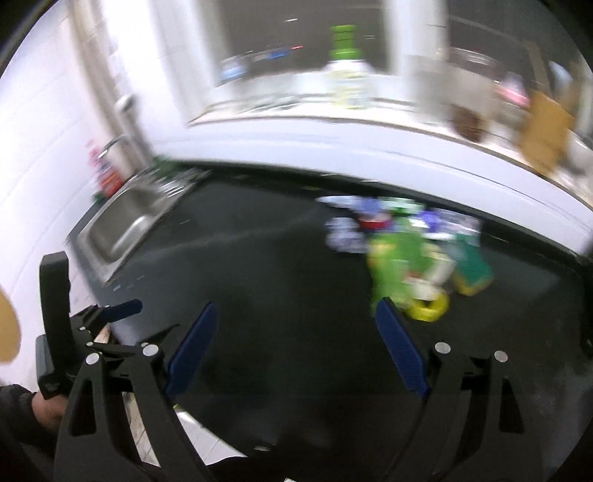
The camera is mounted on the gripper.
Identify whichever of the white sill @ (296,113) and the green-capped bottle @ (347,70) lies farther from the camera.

Farther: the white sill

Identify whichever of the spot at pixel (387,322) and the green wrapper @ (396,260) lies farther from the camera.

Farther: the green wrapper @ (396,260)

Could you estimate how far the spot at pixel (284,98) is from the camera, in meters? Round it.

Roughly 0.43m from the viewpoint.

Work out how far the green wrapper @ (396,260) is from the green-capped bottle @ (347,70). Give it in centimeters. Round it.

Somewhere around 33cm.

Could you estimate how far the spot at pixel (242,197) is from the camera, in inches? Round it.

The spot at pixel (242,197) sits about 21in away.

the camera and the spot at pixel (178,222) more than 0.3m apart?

Yep.

